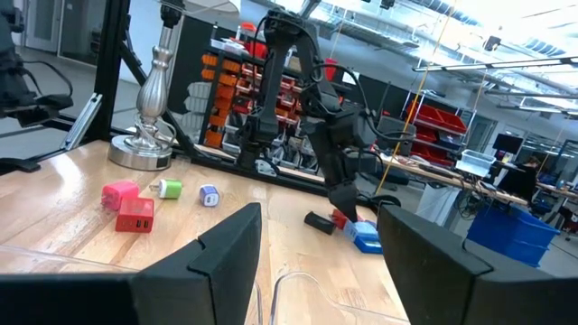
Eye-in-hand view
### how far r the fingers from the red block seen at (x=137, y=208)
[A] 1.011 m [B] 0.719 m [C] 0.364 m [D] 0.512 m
C

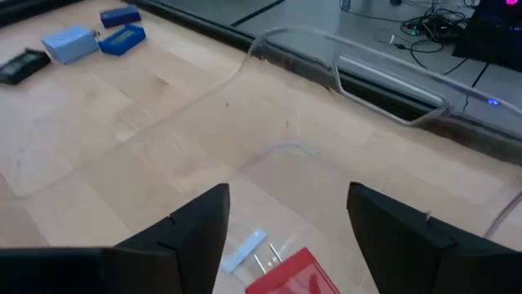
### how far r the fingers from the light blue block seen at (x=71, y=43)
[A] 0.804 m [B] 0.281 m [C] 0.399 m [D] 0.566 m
C

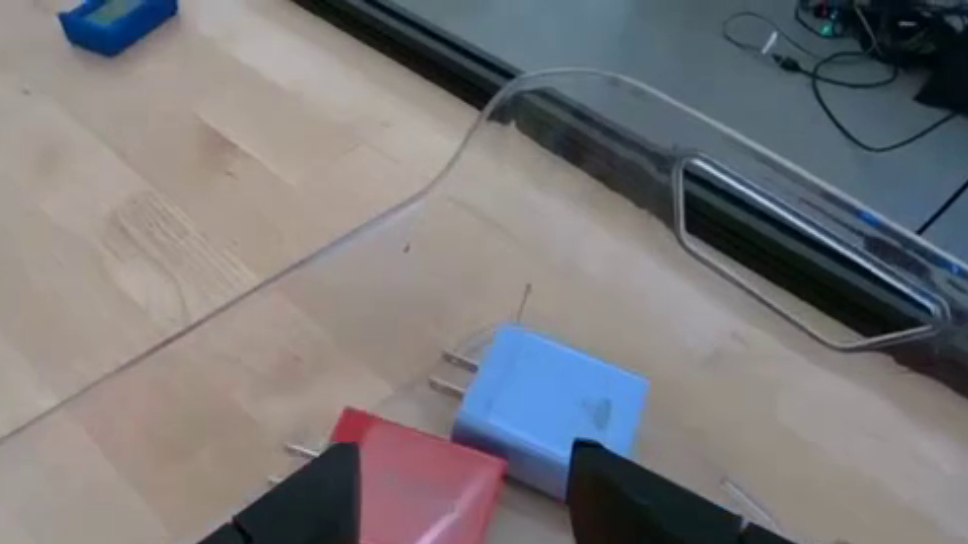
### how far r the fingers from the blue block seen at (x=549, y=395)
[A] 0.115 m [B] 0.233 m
A

